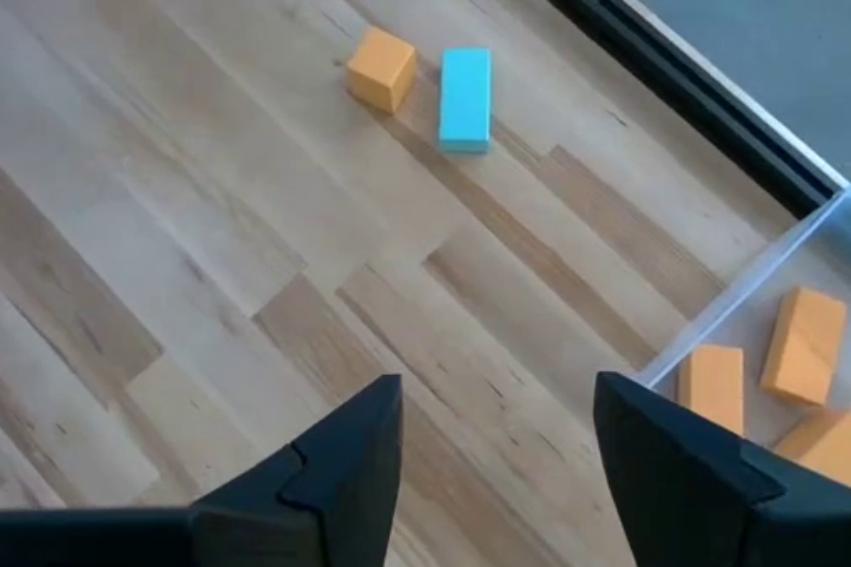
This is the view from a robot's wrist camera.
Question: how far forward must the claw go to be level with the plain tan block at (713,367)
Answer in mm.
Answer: 168 mm

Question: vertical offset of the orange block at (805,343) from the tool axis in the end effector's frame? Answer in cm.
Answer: Down: 7.0 cm

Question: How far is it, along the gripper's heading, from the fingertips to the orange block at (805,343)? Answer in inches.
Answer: 6.9 in

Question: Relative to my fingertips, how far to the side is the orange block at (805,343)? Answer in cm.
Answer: Right: 18.4 cm

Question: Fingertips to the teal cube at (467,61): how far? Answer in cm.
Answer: 27.4 cm

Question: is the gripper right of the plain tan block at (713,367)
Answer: No

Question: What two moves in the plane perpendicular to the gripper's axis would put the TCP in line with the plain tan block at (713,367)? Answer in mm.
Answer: Right: 131 mm; down: 80 mm

